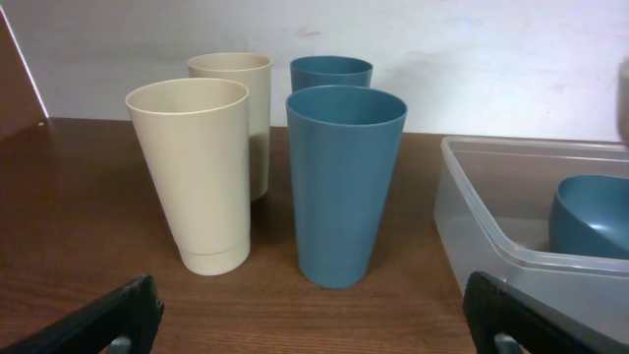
Query: Estimate the blue cup at (366,132)'s real width, not how big it looks in the image.
Result: About 7.4 centimetres.
Query: Between the blue bowl at (582,227) and the container at (503,173), what's the distance?
Result: About 9.8 centimetres.
Query: Longest side of the blue cup at (366,132) — how long?
Result: About 18.1 centimetres.
